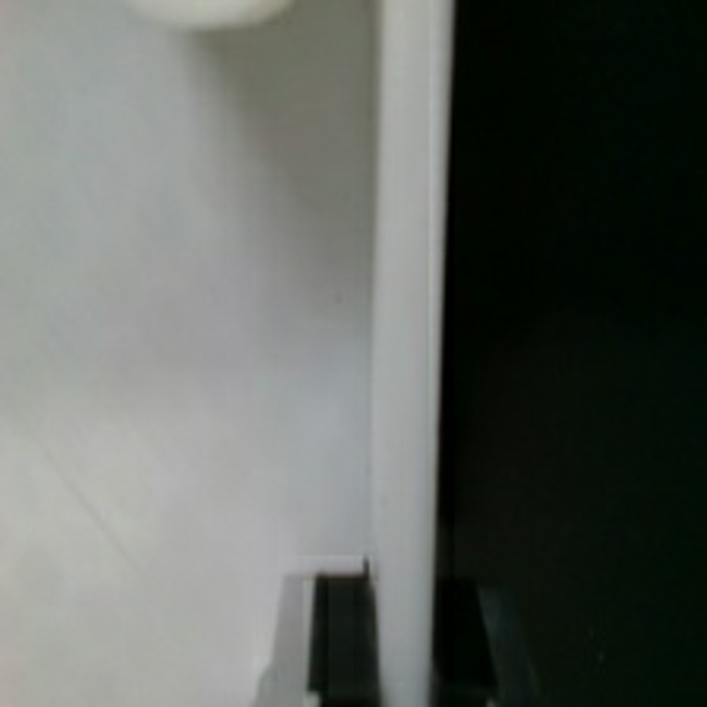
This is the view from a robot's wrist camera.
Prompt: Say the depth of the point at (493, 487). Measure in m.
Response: That's 0.105 meters.

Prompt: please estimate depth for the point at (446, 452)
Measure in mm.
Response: Close to 101 millimeters.

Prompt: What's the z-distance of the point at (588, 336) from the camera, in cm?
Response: Looks like 9.0 centimeters.

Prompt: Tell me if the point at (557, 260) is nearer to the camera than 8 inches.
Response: yes

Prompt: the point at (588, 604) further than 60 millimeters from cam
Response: yes

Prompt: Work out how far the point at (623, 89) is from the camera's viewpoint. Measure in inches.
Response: Estimated at 3.1 inches.

